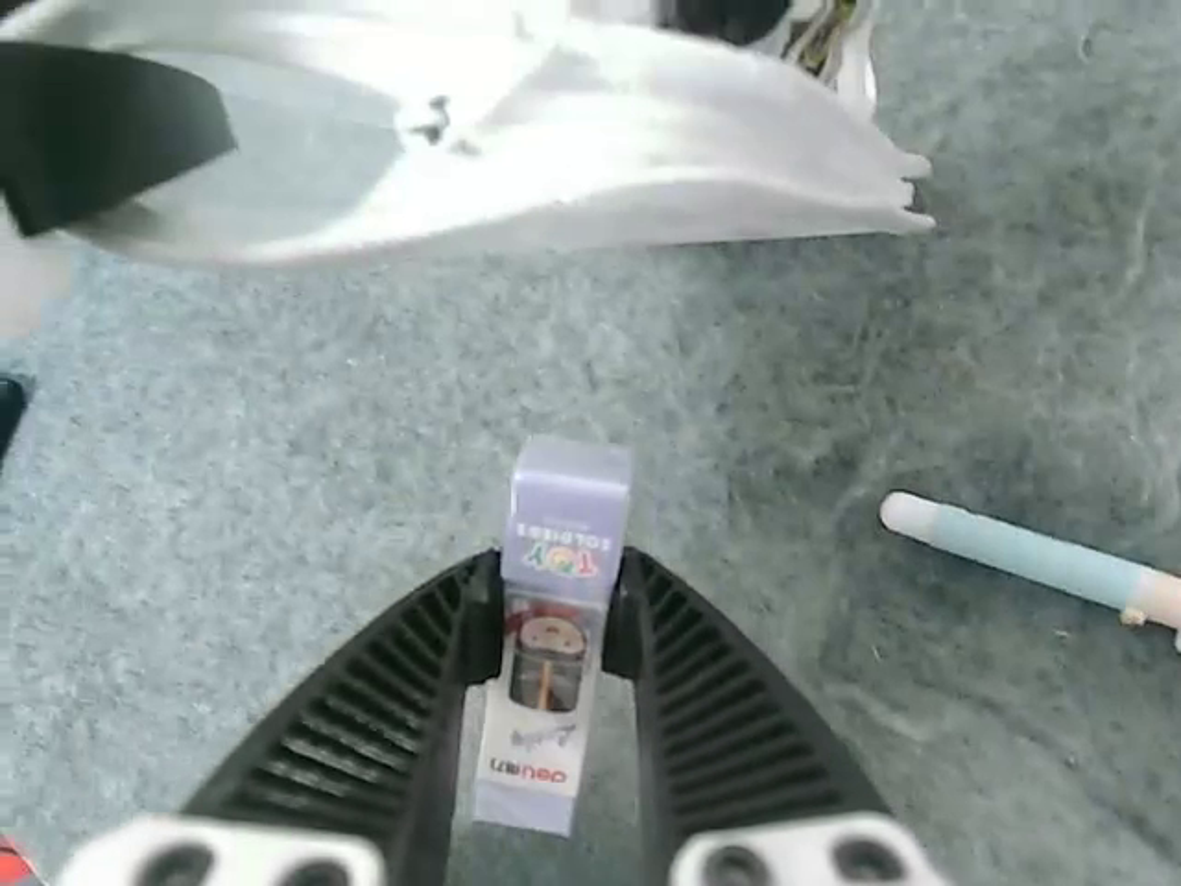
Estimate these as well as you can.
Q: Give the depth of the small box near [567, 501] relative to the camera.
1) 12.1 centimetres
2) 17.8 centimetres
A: 1
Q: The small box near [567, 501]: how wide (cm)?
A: 1.5 centimetres
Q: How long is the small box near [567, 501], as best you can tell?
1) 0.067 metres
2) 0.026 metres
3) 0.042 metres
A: 1
